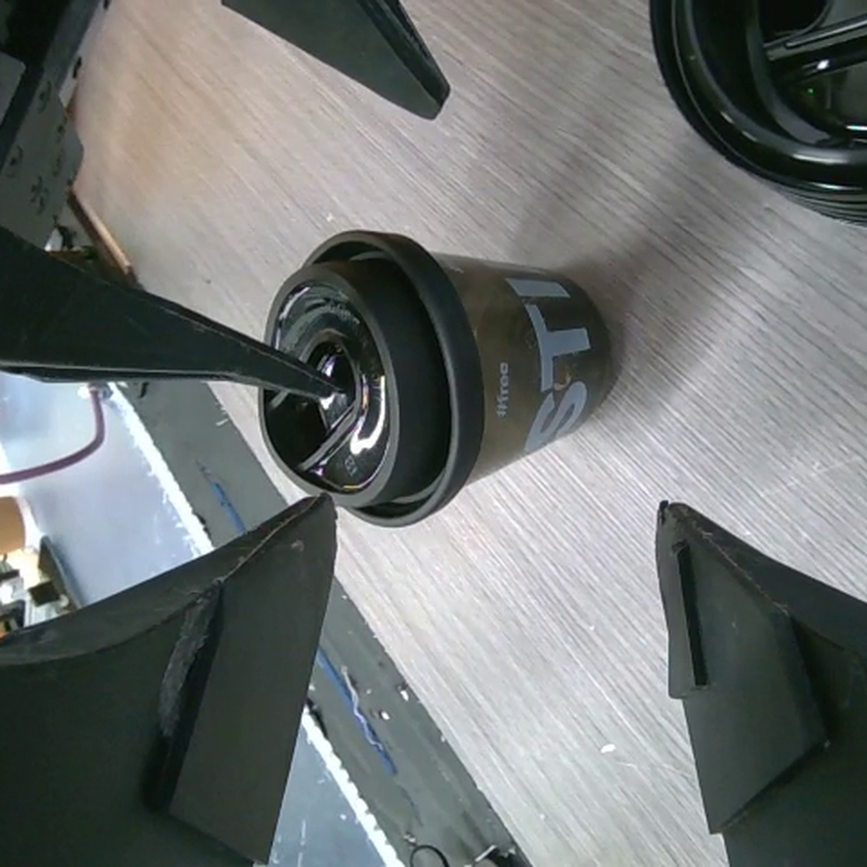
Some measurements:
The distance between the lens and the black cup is 7.2 inches.
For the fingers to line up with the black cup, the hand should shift 0.3 inches to the left.
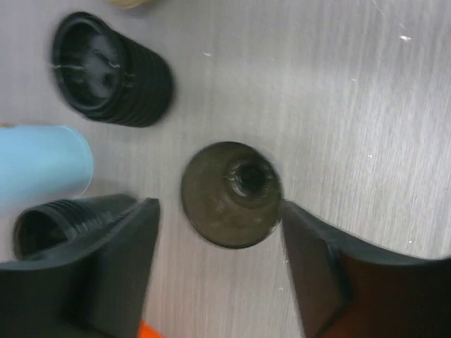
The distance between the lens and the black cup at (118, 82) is 9.5 inches.
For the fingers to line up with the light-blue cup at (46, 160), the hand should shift 8.0 inches to the left.
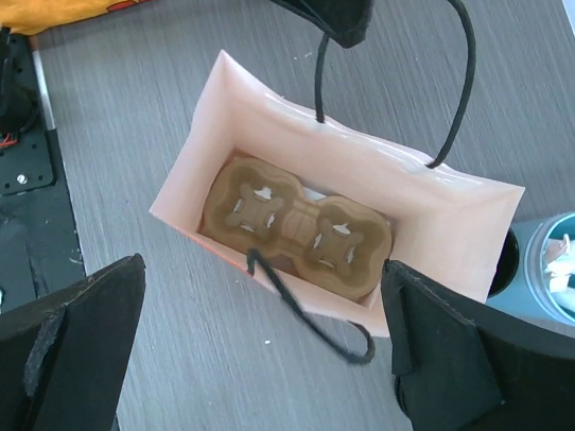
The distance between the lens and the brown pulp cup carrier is 19.1 inches.
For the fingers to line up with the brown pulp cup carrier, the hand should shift 3.2 inches to the right.
